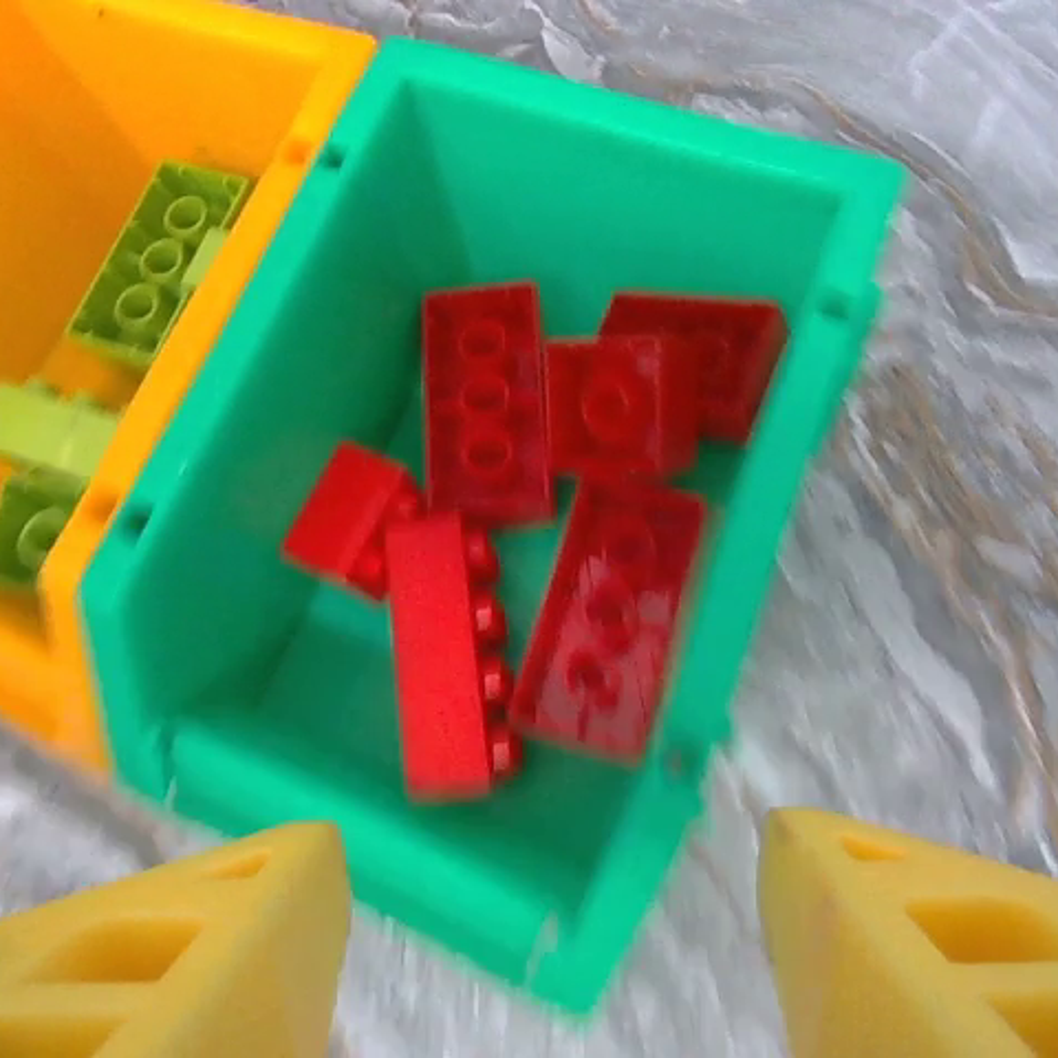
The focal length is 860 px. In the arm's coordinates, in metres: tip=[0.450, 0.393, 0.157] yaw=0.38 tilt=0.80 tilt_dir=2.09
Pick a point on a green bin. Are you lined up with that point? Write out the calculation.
Green bin: pixel (565, 177)
Going straight down, the gripper lands at: (594, 850)
Error right in the image ≈ -0.002 m
Error up in the image ≈ 0.143 m
Image right, in the arm's axes = (cos(yaw), sin(yaw)) = (cos(0.38), sin(0.38)) = (0.929, 0.371)
Image up, in the arm's axes = (-sin(yaw), cos(yaw)) = (-0.371, 0.929)
Move = error right × image right + error up × image up = -0.002 × (0.929, 0.371) + 0.143 × (-0.371, 0.929) = (-0.055, 0.132) m
Target = tip + move = (0.450, 0.393) + (-0.055, 0.132) = (0.395, 0.525) m
Distance to move = √((-0.055)² + 0.132²) = 0.143 m
Lined up (within 0.02 m)? 0.143 ≥ 0.02, so no
